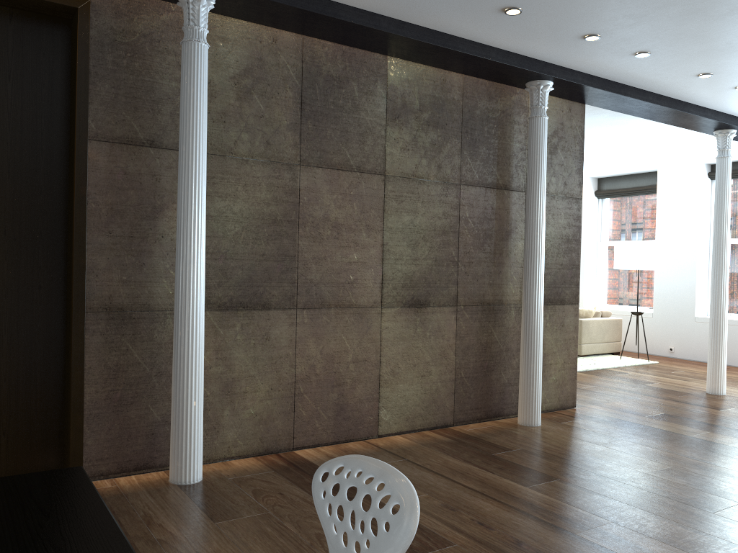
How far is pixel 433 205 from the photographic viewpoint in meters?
5.11

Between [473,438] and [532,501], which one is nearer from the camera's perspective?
[532,501]

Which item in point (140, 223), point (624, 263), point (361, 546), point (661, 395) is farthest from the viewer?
point (624, 263)

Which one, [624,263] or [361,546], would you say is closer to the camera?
[361,546]

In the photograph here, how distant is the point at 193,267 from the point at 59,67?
1.46 metres

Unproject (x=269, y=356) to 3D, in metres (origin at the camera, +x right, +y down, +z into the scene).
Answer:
(-0.68, 0.55, 4.37)

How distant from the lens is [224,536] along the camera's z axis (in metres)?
3.06

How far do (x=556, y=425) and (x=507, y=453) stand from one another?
105 cm

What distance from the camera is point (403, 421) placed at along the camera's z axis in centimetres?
501

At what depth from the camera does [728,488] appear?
3.93 metres

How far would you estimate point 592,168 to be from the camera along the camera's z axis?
1038cm

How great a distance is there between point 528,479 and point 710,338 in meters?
4.16

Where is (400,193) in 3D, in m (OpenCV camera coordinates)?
(0.24, -0.64, 4.93)

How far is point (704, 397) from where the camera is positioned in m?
6.85

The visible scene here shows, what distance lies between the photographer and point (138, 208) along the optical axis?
12.7 ft

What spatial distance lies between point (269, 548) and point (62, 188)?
2.44 meters

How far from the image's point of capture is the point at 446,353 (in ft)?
17.2

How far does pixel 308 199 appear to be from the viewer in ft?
14.7

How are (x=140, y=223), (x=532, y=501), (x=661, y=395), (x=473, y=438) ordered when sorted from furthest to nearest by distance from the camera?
(x=661, y=395) → (x=473, y=438) → (x=140, y=223) → (x=532, y=501)

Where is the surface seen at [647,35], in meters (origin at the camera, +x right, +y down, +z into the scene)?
(1.97, -1.71, 4.53)

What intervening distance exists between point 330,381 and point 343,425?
1.16ft

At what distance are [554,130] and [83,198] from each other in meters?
4.09
